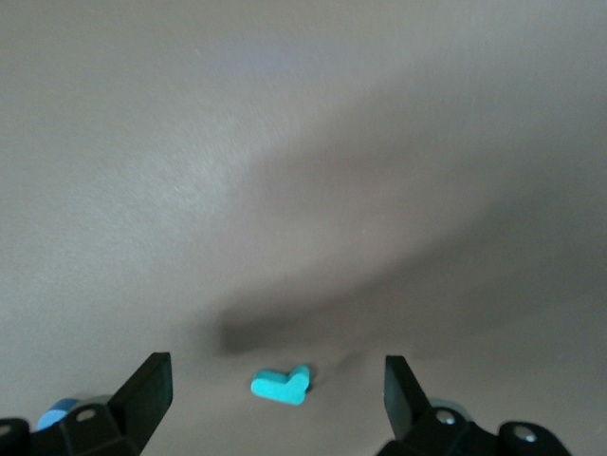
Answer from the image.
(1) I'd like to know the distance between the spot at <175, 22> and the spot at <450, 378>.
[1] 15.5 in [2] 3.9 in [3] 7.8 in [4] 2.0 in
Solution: 3
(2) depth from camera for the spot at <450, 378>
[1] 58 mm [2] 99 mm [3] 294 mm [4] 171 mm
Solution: 4
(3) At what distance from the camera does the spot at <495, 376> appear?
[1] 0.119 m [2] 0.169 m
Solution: 2
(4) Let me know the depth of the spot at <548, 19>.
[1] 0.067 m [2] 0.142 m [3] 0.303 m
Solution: 2
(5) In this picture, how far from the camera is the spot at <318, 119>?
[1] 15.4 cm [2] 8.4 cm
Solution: 1
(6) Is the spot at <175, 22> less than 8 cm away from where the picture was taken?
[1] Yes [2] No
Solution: 2
